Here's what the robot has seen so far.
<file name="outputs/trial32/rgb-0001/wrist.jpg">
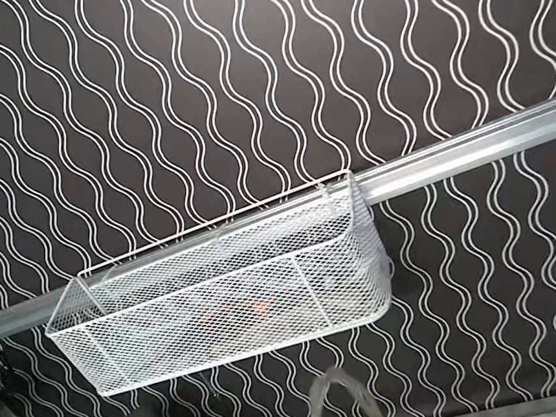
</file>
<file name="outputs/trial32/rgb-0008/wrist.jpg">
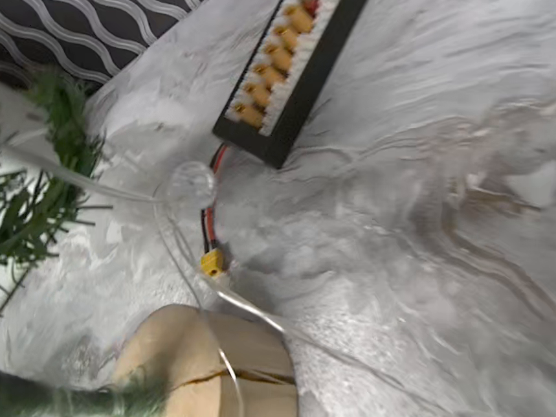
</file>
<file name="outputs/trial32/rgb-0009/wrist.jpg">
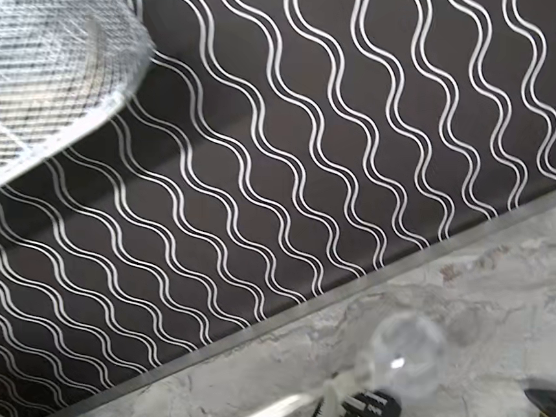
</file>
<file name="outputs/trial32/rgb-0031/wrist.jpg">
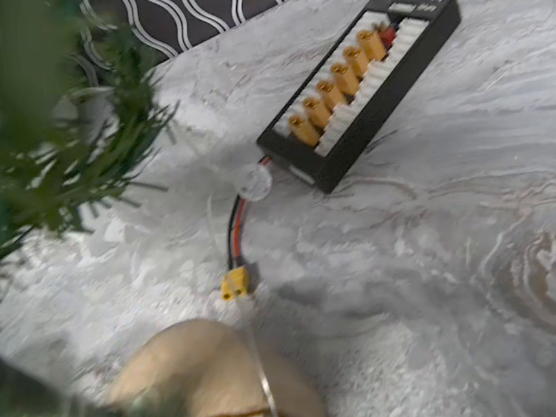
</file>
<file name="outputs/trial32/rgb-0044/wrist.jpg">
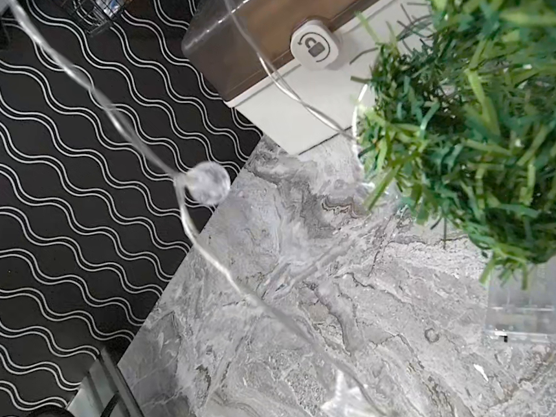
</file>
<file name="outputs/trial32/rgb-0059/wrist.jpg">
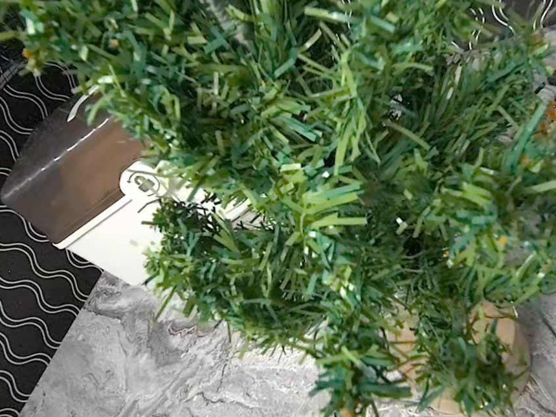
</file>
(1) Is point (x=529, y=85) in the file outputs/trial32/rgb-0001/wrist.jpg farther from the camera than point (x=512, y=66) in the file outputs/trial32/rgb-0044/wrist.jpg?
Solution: Yes
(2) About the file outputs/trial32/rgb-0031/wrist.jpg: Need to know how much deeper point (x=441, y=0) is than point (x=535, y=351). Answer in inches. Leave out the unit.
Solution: 4.3
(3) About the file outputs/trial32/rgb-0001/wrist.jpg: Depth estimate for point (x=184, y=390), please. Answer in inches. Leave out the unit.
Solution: 30.6
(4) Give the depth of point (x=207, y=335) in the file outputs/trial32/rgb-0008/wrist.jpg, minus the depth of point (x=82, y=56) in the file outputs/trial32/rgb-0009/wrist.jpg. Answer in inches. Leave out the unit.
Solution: -2.1
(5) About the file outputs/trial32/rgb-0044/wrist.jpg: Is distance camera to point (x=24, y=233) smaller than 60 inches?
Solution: Yes
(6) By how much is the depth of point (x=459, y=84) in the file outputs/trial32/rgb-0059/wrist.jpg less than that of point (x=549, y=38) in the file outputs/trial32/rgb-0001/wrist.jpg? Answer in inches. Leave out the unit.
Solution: 9.3
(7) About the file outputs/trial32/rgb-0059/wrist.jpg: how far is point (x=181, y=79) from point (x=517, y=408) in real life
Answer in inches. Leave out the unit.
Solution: 11.9
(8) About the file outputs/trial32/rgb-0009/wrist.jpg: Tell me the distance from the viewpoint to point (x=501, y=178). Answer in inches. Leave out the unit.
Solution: 17.2
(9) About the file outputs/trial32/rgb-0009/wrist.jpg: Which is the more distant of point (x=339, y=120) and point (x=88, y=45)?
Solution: point (x=339, y=120)
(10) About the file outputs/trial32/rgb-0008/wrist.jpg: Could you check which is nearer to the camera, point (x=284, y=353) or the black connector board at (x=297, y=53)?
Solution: point (x=284, y=353)
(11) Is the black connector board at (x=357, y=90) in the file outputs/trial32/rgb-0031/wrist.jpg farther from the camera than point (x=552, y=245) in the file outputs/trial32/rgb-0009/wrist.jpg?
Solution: No
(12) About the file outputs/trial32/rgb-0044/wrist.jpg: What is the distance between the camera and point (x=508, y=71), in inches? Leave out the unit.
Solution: 4.5
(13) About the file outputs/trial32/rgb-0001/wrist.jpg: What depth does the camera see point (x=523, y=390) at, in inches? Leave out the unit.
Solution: 24.1
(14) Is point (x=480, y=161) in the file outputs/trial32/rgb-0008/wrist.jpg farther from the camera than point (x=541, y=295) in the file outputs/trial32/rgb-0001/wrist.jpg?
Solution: No
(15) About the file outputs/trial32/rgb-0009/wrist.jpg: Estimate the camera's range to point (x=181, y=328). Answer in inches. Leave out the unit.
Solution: 23.1
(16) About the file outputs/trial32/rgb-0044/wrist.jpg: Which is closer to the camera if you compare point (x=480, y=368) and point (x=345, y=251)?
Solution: point (x=480, y=368)
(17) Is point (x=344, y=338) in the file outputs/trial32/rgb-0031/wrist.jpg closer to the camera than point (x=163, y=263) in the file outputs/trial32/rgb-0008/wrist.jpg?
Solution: Yes
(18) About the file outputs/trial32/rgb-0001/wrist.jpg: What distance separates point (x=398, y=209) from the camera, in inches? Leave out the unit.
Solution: 21.2
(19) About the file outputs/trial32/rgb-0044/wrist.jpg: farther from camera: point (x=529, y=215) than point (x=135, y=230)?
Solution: No
